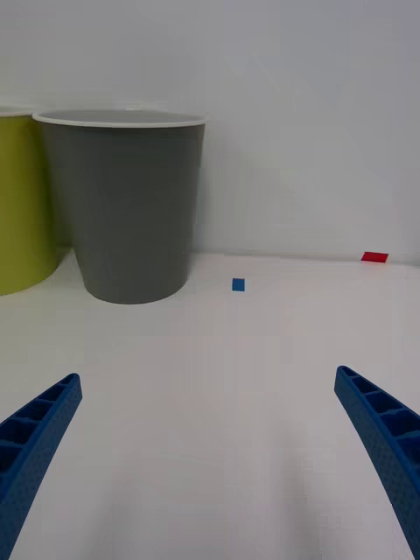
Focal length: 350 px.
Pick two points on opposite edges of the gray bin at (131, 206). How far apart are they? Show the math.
Physical size: about 28.0 cm
Opposite edges: (113, 303), (119, 110)
Apparent size = sqrt((119 - 113)^2 + (303 - 110)^2) = 193 px
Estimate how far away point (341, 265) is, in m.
0.605
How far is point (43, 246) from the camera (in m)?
0.499
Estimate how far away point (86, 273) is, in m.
0.468
